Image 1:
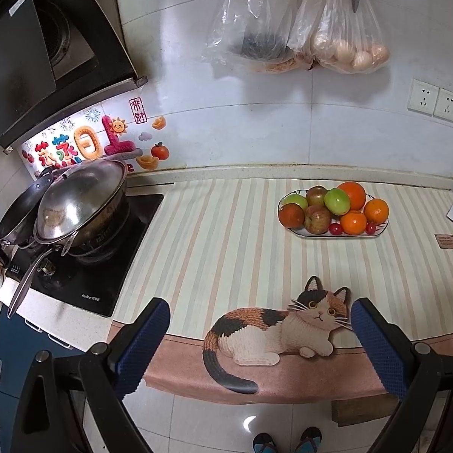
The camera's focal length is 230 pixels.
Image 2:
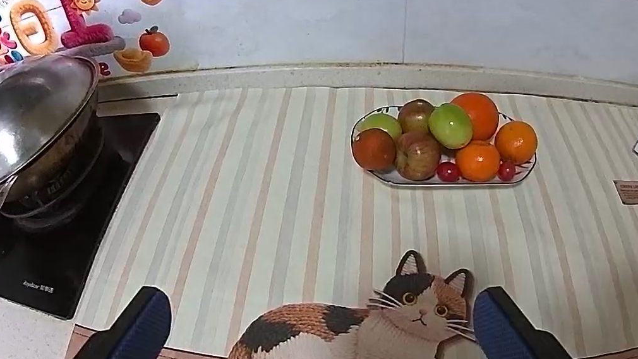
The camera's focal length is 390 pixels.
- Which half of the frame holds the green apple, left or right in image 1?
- right
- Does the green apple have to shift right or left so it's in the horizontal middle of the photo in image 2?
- left
